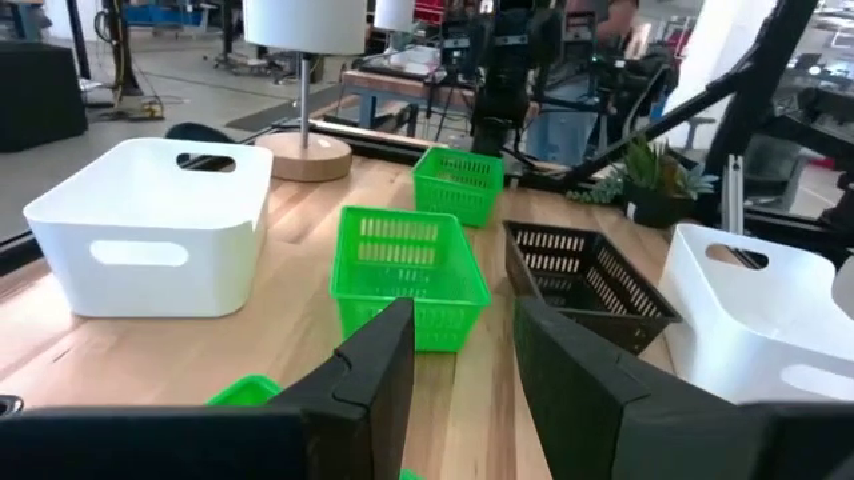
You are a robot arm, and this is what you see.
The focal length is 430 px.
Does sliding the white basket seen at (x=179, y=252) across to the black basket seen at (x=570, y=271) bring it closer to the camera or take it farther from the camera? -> Farther.
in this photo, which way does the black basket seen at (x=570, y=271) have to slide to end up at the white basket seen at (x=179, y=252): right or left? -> Left.
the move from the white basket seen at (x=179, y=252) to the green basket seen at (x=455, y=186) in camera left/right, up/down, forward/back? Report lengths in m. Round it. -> Right 0.21 m, then up 0.08 m, then forward 0.23 m.
